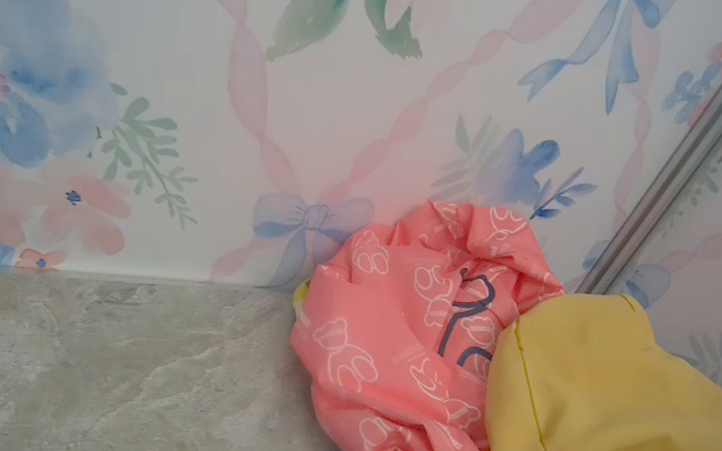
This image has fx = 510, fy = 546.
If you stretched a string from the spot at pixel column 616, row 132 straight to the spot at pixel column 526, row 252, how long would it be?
28.3 cm.
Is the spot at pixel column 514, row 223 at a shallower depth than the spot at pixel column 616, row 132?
Yes.
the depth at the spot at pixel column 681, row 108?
72.9 cm.
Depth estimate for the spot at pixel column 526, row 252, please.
51.3 cm.
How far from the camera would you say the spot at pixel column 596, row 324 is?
46.2 cm.
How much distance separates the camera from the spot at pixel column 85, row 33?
40.1 cm.
